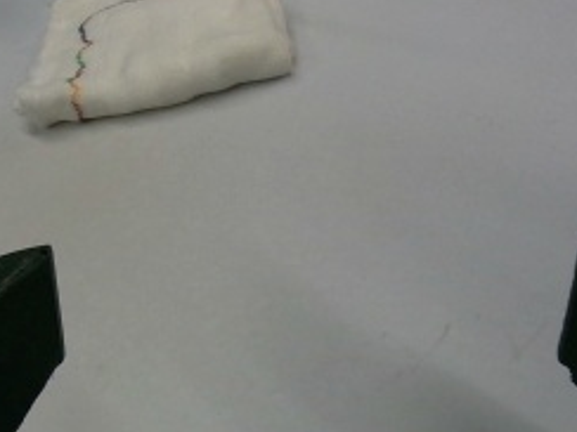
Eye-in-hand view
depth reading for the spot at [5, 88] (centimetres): 30.9
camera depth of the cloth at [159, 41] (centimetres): 26.0
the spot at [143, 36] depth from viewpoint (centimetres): 26.9
